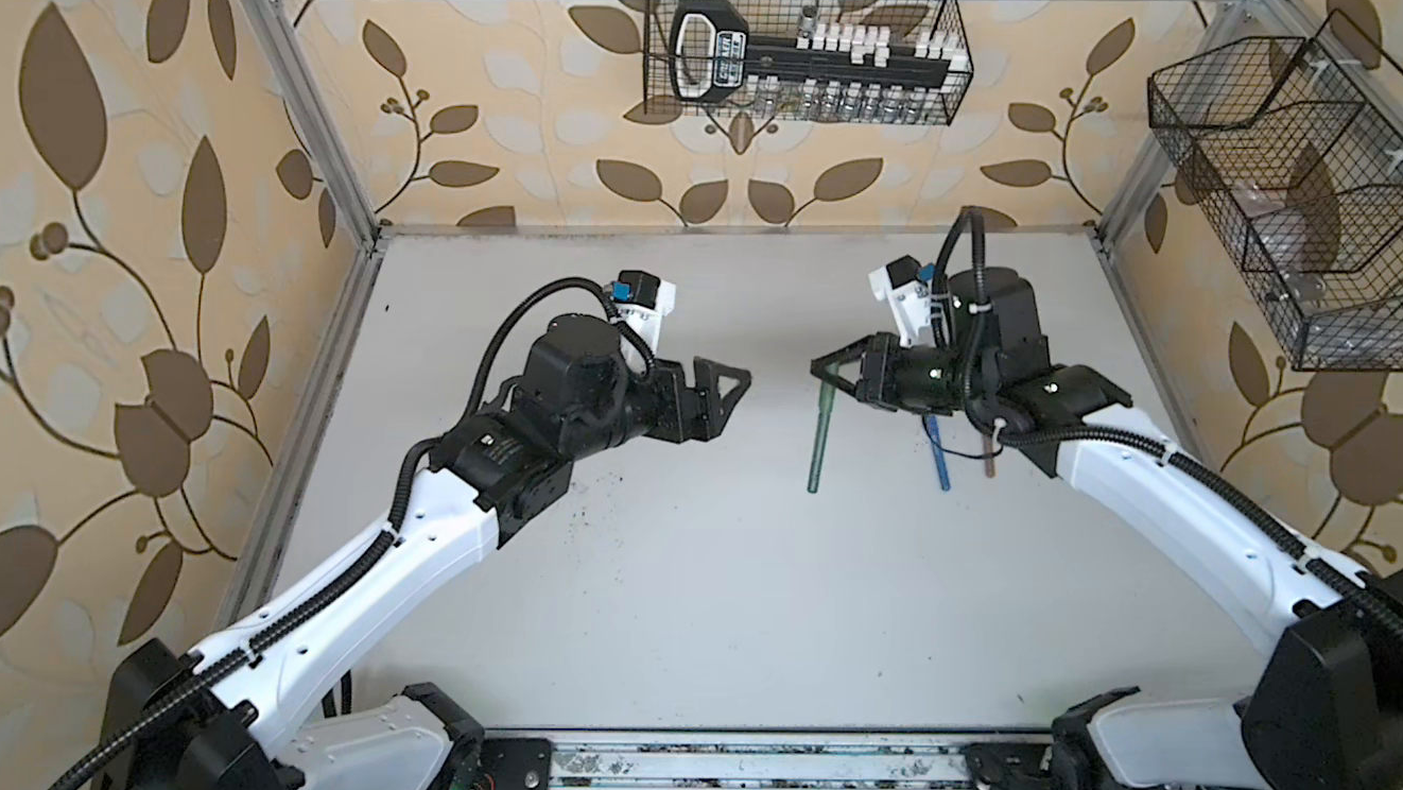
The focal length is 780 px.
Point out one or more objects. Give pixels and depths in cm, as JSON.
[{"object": "black tool in basket", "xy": [715, 54], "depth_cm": 84.7}]
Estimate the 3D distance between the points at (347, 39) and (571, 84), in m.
0.292
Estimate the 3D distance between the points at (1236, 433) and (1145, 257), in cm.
31.2
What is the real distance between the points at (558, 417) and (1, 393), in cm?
45.9
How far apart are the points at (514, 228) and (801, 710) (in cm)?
81.7
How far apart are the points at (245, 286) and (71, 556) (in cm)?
36.3
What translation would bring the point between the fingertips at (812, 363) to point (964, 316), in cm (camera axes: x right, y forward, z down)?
9.8, -16.8, -5.0
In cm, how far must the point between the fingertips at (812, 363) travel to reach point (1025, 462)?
24.6
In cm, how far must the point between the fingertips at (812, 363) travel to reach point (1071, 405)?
27.5
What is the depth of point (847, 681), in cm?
82.2
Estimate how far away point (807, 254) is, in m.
1.219
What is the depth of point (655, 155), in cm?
114.6
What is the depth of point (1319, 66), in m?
0.808
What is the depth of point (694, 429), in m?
0.672
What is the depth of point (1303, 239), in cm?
80.3
